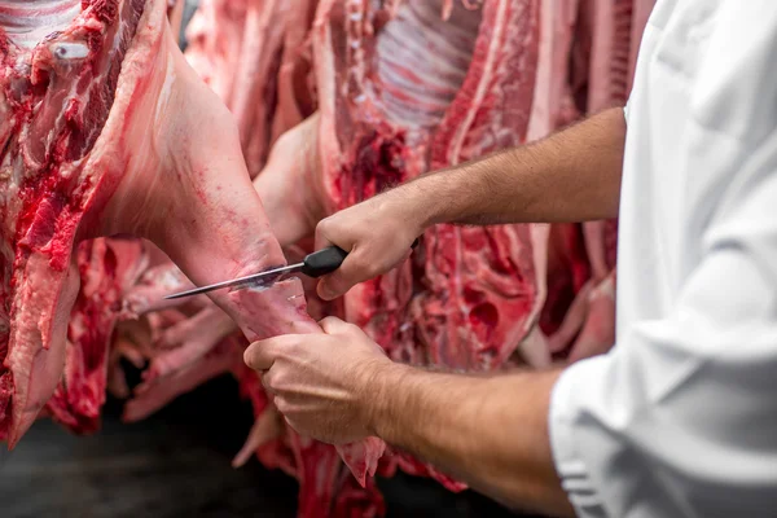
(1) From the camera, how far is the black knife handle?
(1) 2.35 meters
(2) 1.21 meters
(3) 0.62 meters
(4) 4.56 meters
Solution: (2) 1.21 meters
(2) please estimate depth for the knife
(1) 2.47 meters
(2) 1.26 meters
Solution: (2) 1.26 meters
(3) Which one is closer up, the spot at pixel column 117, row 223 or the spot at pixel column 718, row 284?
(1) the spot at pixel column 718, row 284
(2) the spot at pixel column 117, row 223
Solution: (1) the spot at pixel column 718, row 284
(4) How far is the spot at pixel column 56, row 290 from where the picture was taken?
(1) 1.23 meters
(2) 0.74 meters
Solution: (1) 1.23 meters
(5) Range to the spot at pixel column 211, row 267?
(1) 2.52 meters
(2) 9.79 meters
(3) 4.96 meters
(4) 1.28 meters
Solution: (4) 1.28 meters
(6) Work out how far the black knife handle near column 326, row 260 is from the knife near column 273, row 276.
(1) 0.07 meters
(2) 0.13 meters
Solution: (1) 0.07 meters
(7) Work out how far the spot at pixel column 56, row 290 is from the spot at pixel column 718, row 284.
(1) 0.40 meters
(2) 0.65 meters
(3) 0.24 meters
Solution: (2) 0.65 meters
